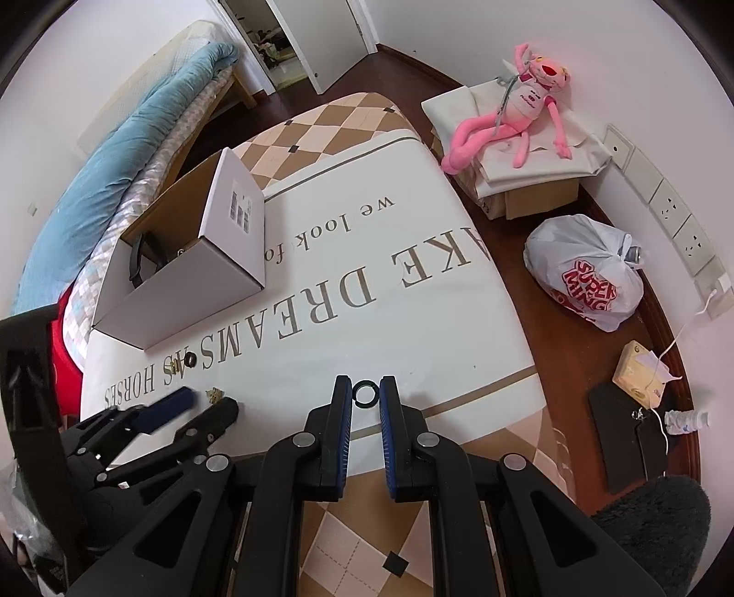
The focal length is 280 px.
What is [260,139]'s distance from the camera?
329 mm

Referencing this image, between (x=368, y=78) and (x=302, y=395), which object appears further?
(x=368, y=78)

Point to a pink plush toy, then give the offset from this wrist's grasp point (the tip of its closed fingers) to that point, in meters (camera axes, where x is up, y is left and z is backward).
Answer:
(518, 106), offset (0.526, -0.363, -0.335)

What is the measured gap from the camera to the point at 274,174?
0.896 feet

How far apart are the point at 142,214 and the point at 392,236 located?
26.4cm

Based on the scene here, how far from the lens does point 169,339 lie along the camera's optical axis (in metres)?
0.227

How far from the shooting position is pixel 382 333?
6.58 inches

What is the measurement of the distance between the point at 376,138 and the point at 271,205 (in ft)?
0.407

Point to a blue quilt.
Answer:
(114, 169)

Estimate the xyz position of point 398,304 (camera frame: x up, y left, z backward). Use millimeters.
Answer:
(5, -21, -171)

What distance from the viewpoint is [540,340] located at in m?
0.531

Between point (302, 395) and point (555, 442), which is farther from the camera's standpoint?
point (302, 395)

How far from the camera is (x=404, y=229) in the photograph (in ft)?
0.630

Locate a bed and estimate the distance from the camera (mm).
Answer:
(151, 151), 553 mm

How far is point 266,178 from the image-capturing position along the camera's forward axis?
0.905ft

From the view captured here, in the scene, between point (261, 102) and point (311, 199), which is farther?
point (261, 102)

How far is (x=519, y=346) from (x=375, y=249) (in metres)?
0.114

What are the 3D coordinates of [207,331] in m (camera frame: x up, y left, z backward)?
(-0.016, 0.134, -0.214)

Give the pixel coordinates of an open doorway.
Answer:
[270, 41]

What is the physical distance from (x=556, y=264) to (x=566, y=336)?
174mm

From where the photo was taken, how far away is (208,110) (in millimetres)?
942

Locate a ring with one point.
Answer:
[366,393]
